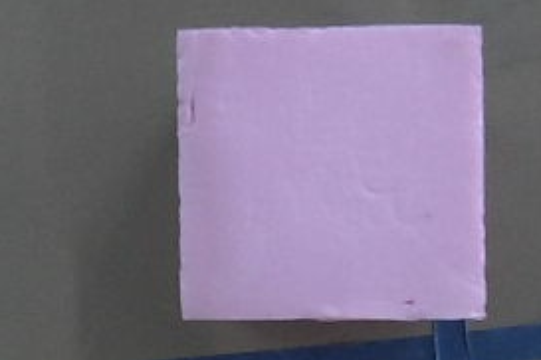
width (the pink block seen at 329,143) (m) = 0.062
